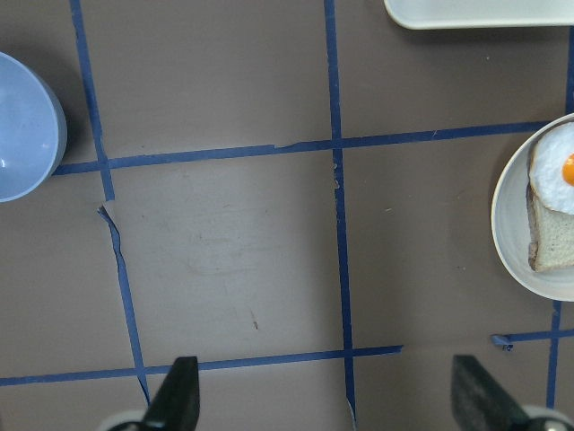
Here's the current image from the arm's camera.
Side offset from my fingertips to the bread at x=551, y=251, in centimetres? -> 26.3 right
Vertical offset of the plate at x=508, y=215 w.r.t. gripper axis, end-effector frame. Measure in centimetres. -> 2.9 up
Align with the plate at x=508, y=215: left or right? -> right
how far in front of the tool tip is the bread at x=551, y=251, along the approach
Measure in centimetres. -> 27.5
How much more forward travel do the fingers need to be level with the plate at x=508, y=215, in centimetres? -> 27.7
